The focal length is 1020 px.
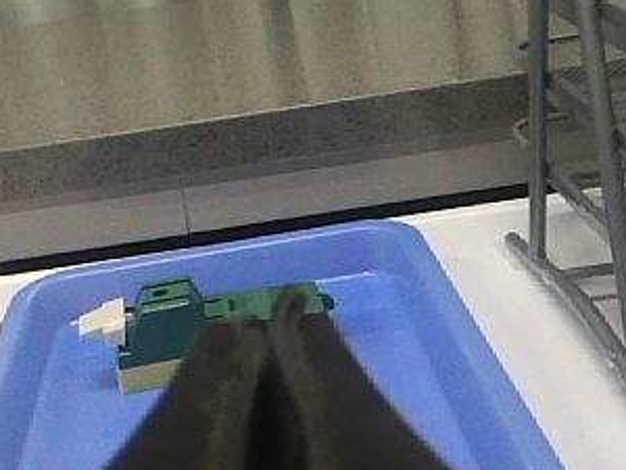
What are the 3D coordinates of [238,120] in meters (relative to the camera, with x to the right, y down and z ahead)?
(-0.054, -0.084, 0.740)

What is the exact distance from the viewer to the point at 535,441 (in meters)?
0.431

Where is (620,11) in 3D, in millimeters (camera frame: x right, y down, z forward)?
(129, -94, 430)

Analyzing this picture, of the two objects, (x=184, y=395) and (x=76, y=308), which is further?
(x=76, y=308)

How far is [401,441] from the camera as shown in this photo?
0.298 ft

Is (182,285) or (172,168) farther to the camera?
(172,168)

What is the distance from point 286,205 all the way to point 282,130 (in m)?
0.063

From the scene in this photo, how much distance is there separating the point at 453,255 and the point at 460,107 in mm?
123

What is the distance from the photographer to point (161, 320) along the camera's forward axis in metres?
0.558

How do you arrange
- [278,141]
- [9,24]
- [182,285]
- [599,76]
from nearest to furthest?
[599,76]
[182,285]
[278,141]
[9,24]

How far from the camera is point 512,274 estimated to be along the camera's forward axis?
650 mm

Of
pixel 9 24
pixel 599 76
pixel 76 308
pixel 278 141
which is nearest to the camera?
pixel 599 76

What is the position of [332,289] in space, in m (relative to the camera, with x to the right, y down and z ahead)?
(0.012, 0.034, 0.660)

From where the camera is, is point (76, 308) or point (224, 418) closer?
point (224, 418)

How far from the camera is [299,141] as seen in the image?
75.3 cm

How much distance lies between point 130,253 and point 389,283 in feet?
0.758

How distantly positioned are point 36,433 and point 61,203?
0.254 meters

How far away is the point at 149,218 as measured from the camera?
773 mm

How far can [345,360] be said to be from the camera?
10.7 cm

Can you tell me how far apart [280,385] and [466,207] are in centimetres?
66.1

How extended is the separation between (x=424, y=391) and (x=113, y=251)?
1.087 feet

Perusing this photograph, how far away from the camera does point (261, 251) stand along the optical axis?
0.669 metres

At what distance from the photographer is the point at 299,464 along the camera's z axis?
0.309ft
